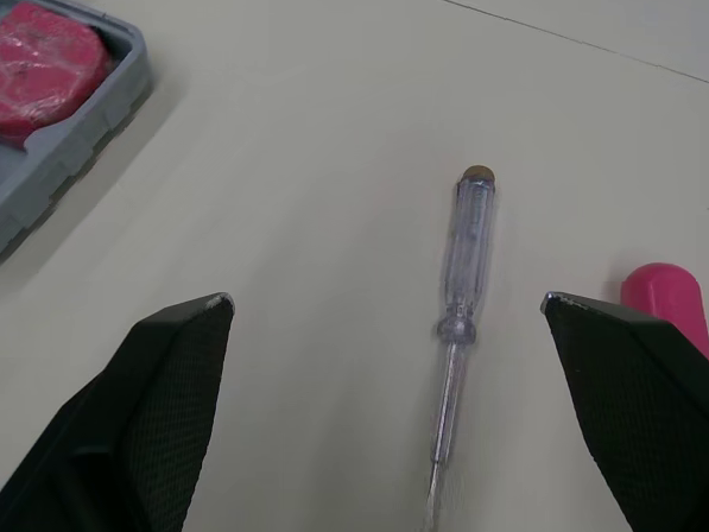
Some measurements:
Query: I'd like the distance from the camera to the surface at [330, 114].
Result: 19.3cm
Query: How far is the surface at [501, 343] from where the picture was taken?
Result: 15.4cm
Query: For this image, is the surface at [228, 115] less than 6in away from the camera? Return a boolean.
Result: False
